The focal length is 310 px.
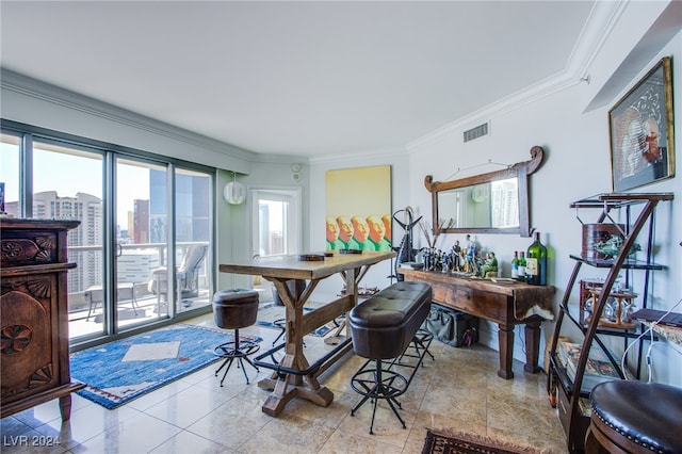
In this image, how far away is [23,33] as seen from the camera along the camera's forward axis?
202 centimetres

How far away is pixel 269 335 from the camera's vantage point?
3.71 metres

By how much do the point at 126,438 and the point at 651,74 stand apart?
141 inches

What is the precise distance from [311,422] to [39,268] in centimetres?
192

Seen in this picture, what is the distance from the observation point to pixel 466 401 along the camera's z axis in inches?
88.7

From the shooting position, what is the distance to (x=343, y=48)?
7.19 ft

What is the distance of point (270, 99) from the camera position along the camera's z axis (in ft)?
10.1

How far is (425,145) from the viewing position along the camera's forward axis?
14.0 feet

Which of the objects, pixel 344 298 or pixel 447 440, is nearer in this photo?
pixel 447 440

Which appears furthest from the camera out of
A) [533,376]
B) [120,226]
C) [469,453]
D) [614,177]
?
[120,226]

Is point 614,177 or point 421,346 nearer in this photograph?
point 614,177

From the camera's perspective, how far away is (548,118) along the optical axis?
2680 millimetres

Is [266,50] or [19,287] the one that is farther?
[266,50]

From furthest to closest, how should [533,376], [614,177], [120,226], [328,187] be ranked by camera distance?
[328,187]
[120,226]
[533,376]
[614,177]

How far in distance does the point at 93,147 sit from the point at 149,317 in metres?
2.13

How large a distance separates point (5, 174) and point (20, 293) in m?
1.69

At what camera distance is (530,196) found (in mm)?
2852

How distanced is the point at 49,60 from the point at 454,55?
306 centimetres

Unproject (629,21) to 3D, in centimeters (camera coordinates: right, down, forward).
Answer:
(152, -108, 163)

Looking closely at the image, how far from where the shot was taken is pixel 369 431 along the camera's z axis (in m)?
1.91

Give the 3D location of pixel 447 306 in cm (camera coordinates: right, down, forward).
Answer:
(109, 82, 317)

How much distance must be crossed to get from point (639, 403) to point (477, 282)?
1.71 m

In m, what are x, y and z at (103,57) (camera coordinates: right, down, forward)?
(-1.76, -1.27, 2.29)
